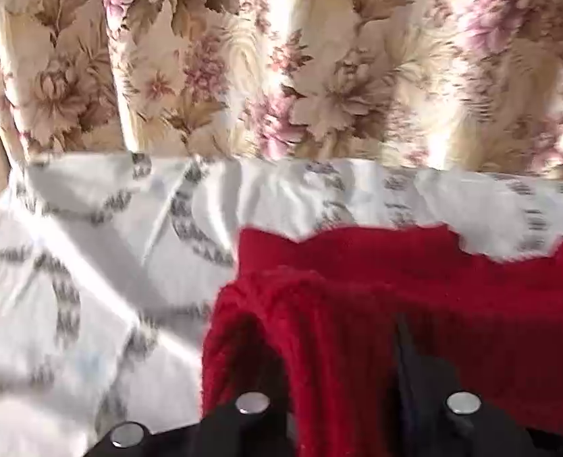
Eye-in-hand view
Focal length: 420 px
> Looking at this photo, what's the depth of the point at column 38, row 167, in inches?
About 15.6 in from the camera.
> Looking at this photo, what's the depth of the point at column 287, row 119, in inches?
About 21.1 in from the camera.
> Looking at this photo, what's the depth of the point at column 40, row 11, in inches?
About 18.5 in from the camera.
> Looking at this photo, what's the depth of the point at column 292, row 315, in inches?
About 4.0 in from the camera.
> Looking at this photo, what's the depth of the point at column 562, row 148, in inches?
About 20.0 in from the camera.
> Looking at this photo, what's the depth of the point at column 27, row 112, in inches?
About 21.0 in from the camera.
